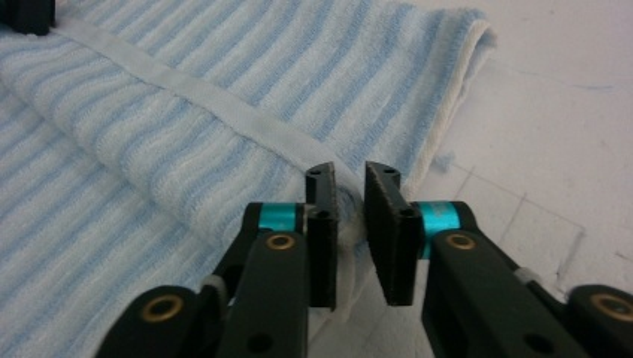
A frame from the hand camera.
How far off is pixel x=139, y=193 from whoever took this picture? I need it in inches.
5.1 inches.
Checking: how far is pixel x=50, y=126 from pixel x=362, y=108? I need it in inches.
6.3 inches.
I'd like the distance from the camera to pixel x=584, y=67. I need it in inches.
5.4 inches.
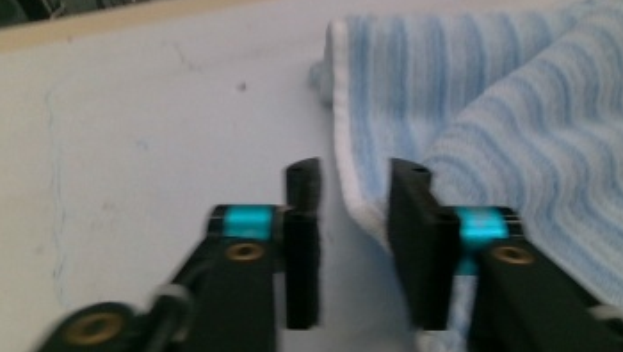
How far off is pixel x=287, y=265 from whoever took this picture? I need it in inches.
3.1 inches.
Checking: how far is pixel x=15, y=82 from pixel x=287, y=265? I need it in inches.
8.2 inches.
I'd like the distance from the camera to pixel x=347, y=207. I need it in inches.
5.4 inches.
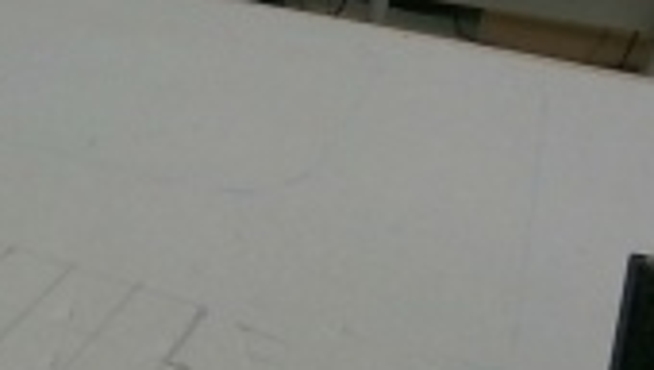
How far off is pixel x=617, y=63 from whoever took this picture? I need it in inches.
90.1 inches.
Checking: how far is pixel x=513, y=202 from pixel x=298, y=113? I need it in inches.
3.5 inches.
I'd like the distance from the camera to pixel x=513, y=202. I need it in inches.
11.4 inches.
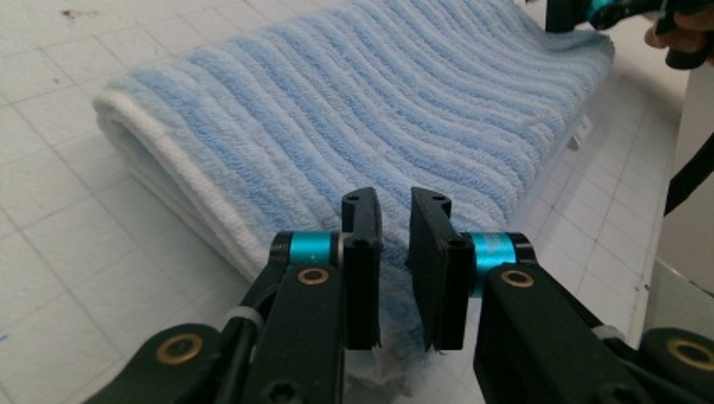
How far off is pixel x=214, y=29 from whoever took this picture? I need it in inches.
6.9 inches.
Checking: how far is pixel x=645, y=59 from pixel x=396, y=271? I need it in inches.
15.5 inches.
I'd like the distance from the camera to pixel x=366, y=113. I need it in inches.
6.0 inches.
